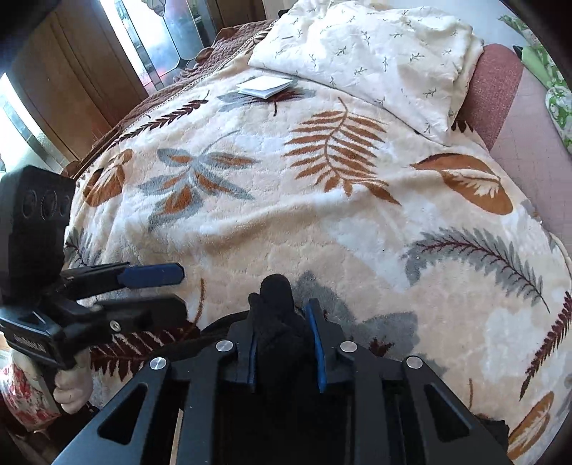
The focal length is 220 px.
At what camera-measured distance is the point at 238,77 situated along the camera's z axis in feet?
1.099

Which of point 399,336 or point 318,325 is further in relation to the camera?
point 399,336

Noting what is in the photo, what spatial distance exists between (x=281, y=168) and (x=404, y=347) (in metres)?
0.204

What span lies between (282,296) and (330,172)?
154 mm

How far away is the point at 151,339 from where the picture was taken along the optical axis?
0.523ft

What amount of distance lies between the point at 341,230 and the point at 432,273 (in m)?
0.093

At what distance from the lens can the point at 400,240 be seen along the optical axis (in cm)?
17.7

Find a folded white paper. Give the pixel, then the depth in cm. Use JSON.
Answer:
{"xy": [266, 86], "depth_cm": 27.4}

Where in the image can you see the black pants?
(273, 322)

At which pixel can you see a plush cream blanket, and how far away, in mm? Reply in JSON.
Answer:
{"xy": [321, 229], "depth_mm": 188}

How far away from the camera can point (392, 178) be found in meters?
0.196

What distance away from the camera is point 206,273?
0.598 feet

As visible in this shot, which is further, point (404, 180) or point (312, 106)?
point (312, 106)

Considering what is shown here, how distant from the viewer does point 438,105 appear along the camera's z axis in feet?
0.649

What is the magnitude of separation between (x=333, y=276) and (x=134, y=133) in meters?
0.427

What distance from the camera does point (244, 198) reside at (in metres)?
0.208

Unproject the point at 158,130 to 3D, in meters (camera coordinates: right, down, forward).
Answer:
(-0.214, -0.200, 0.297)

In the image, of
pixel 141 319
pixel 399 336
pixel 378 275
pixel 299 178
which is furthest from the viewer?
pixel 299 178

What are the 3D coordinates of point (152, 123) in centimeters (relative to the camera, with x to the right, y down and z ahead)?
(-25.0, -23.6, 31.8)

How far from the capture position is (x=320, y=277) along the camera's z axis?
0.173 meters

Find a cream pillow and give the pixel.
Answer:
[375, 53]
